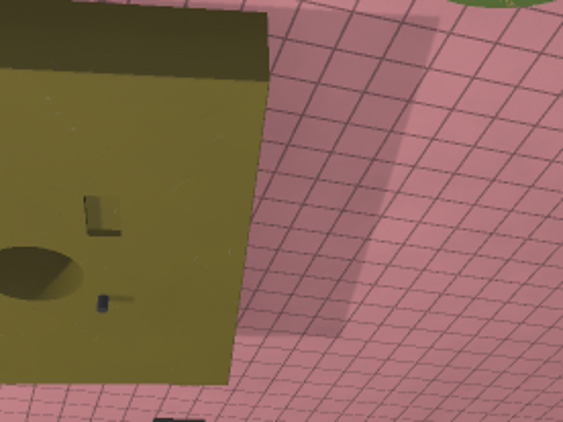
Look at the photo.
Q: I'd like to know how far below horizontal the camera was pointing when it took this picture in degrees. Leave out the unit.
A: 36
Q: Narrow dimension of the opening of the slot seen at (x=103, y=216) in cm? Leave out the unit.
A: 1.3
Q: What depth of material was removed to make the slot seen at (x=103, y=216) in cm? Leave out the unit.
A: 0.3
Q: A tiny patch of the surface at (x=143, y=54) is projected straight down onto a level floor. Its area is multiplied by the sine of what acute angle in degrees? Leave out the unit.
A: 0
